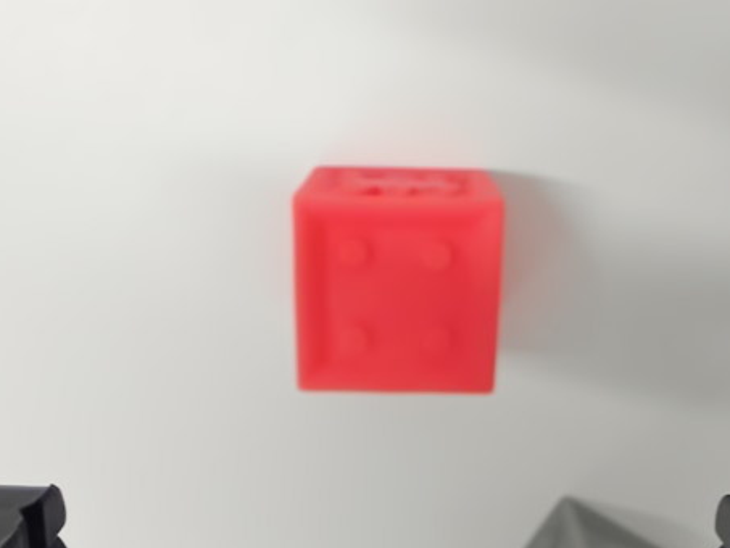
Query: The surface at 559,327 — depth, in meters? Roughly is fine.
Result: 0.27 meters.
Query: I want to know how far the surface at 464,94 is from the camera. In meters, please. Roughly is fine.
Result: 0.25 meters.
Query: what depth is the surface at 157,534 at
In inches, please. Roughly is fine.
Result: 12 inches.
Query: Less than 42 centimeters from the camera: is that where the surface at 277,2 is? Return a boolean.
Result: True
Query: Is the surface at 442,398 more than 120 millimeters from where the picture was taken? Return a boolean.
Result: True
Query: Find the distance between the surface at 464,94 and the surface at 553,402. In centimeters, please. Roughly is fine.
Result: 11 centimeters.
